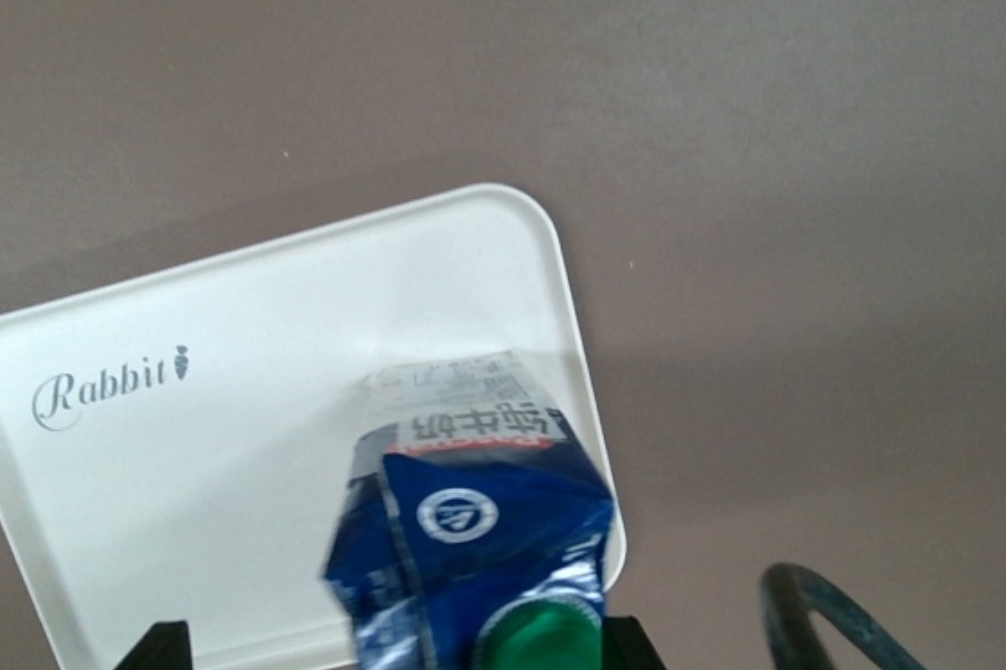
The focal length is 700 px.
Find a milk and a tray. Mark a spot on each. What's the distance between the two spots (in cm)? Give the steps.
Milk: at (464, 606), depth ≈ 15.7 cm
Tray: at (241, 464), depth ≈ 35.2 cm
Offset across the image ≈ 10.7 cm
Depth offset = 35.2 − 15.7 = 19.5 cm
Total distance = √(offset across the image² + depth offset²) = √(10.7² + 19.5²) = 22.2 cm
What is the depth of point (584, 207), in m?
0.333
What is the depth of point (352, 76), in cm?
32.2
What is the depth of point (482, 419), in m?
0.219
